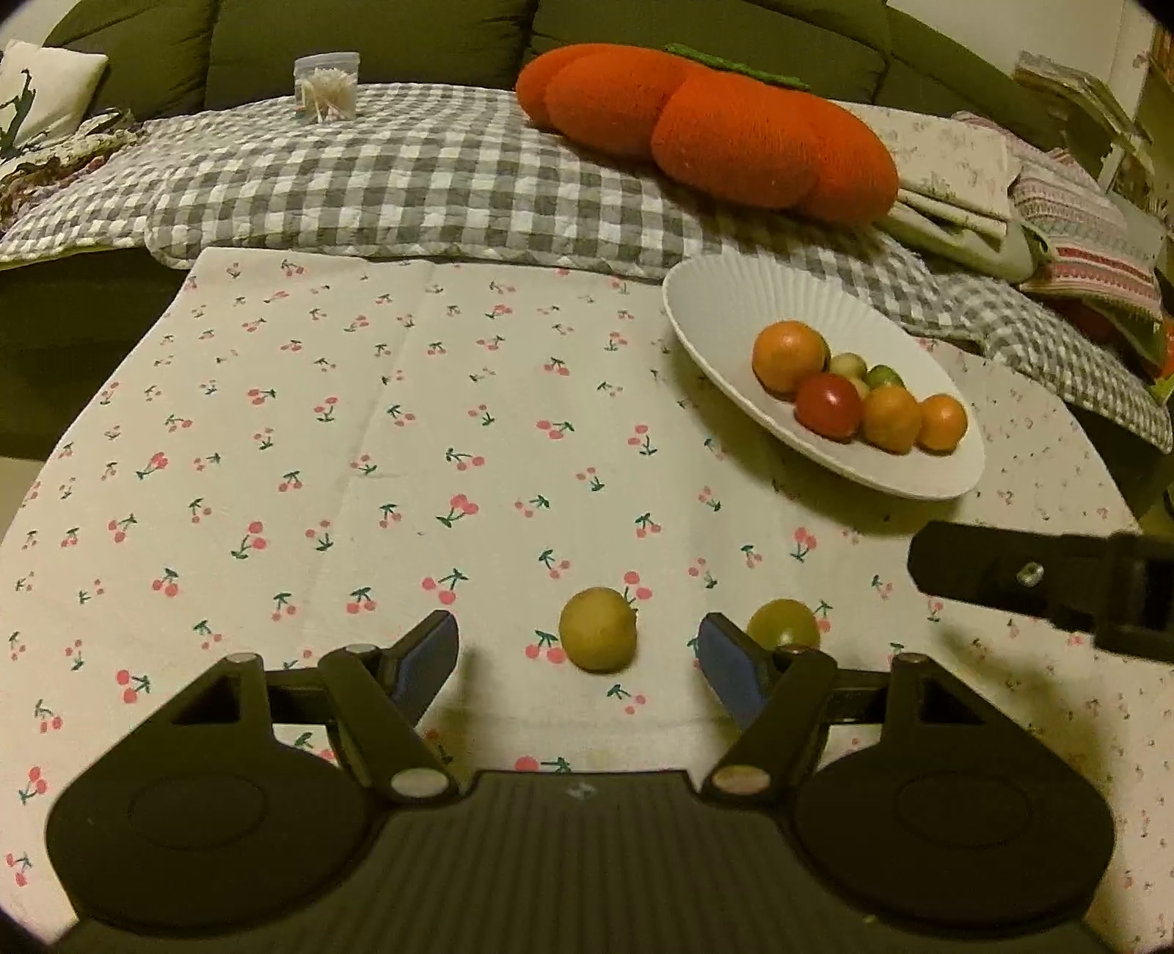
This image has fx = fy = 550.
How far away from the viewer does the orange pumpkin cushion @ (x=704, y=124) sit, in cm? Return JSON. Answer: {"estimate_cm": 30.5}
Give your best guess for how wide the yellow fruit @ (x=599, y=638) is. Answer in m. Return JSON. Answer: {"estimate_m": 0.025}
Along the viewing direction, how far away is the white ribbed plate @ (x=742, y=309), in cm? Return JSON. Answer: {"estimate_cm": 31.3}
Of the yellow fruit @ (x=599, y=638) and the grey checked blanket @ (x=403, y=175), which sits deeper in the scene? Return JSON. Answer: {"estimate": "grey checked blanket"}
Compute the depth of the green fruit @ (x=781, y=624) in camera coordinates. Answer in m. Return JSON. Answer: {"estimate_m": 0.173}
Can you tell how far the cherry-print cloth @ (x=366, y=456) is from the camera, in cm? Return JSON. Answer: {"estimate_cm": 22.1}
